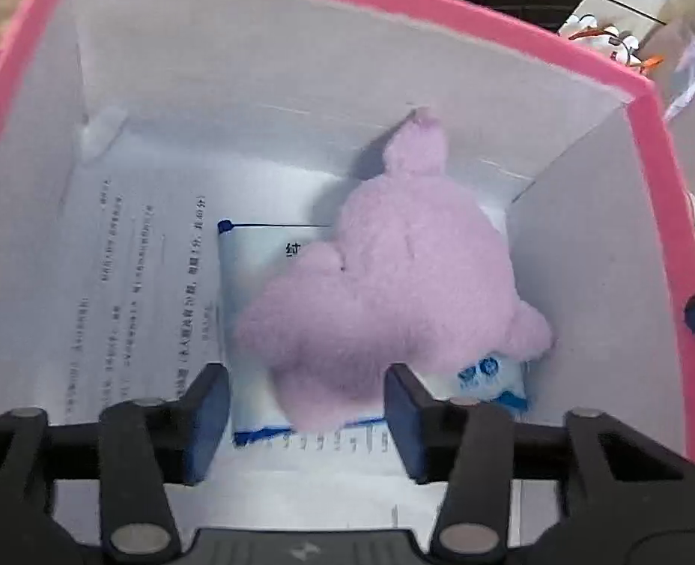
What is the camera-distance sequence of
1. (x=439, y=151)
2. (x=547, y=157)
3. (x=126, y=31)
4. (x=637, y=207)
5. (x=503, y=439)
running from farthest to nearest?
1. (x=547, y=157)
2. (x=439, y=151)
3. (x=637, y=207)
4. (x=126, y=31)
5. (x=503, y=439)

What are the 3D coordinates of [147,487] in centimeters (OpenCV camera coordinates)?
(-2.8, 3.0, 7.3)

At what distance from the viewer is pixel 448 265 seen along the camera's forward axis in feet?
0.618

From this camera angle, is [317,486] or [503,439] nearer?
[503,439]

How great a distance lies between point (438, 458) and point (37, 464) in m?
0.074

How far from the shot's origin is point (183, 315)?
0.676 feet

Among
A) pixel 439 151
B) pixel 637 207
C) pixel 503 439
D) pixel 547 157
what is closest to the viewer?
pixel 503 439

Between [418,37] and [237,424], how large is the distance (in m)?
0.145

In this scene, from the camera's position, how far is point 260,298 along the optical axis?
0.177 m

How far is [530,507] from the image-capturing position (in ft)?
0.701

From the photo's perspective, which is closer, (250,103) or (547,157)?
(250,103)

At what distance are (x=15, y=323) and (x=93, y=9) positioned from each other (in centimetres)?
10.0

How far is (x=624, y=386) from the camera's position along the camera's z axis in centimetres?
17.7

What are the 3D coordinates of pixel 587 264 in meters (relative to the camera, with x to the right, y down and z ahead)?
(0.094, -0.006, 0.204)

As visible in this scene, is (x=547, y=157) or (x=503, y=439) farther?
(x=547, y=157)

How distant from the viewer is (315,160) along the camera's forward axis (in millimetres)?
232

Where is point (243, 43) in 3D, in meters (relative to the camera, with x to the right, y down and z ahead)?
(-0.033, -0.077, 0.168)

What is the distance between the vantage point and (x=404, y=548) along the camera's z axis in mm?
58

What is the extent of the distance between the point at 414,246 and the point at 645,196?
0.085 meters

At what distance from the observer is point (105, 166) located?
211 millimetres

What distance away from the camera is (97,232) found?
0.667 ft

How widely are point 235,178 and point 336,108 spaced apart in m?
0.055

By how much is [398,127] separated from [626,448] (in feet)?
0.504
